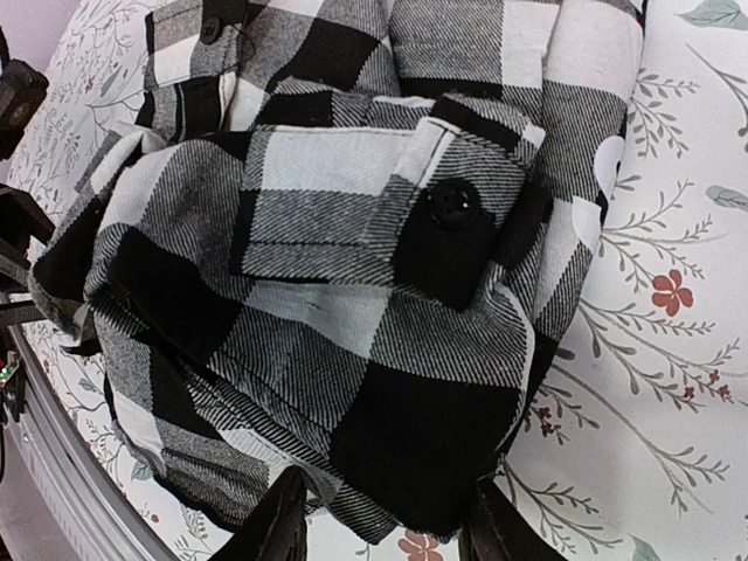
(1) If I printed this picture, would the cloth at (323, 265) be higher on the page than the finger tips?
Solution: Yes.
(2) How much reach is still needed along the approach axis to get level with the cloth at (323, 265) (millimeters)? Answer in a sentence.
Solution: The approach-axis offset between the TCP and the cloth at (323, 265) is 24 millimeters.
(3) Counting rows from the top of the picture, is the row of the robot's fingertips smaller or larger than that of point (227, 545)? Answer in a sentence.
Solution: The row number is smaller for the robot's fingertips.
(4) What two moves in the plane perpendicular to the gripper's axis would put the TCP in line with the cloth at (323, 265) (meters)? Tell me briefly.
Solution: It's 0.014 meters left and 0.050 meters up.
